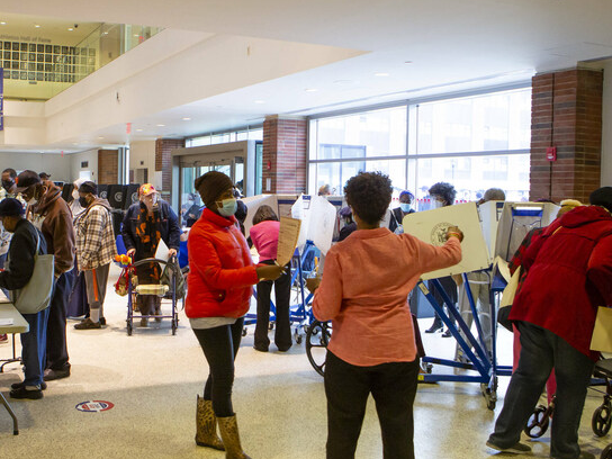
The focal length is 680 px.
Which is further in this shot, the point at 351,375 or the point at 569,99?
the point at 569,99

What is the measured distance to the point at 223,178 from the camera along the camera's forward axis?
357cm

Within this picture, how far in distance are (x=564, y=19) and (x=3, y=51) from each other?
20.1m

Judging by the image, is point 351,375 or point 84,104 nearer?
point 351,375

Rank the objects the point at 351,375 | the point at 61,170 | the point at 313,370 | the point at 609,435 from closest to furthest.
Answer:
the point at 351,375 → the point at 609,435 → the point at 313,370 → the point at 61,170

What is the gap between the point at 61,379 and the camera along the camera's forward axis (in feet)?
17.5

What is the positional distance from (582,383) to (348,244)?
1891 millimetres

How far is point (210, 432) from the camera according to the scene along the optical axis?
13.2ft

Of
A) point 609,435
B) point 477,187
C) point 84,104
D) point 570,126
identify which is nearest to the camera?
point 609,435

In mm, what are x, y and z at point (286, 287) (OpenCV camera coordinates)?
(-203, 565, 6646)

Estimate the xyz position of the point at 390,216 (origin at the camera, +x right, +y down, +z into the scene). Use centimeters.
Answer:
(90, -14, 742)

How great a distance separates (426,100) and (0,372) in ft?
25.0

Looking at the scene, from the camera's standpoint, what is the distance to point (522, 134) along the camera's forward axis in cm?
940

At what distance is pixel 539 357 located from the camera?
4.11 metres

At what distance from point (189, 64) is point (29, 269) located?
7.35m

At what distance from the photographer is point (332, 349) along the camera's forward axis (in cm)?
295

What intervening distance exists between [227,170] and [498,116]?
21.5 ft

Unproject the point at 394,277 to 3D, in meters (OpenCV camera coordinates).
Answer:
(0.36, 0.20, 2.90)

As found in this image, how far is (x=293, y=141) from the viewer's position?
512 inches

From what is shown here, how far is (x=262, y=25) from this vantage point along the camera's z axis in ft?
20.5

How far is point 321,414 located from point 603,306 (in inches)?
76.6

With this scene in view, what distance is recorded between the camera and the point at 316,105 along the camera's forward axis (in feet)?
37.9
